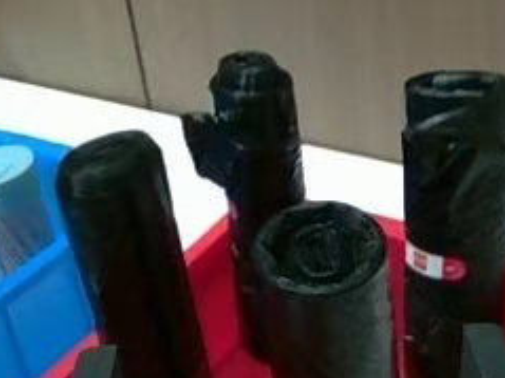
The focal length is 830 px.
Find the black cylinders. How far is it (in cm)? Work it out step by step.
Location: (332, 366)
Edges: (274, 376), (394, 364)
Size in pixels = √((394 − 274)² + (376 − 364)²) = 121 px
Actual size ≈ 3.7 cm
Depth = focal length × actual size ÷ size in pixels = 830 × 3.7 ÷ 121 = 25.4 cm
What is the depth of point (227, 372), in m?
0.428
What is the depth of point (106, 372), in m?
0.150
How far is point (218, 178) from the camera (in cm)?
39.3
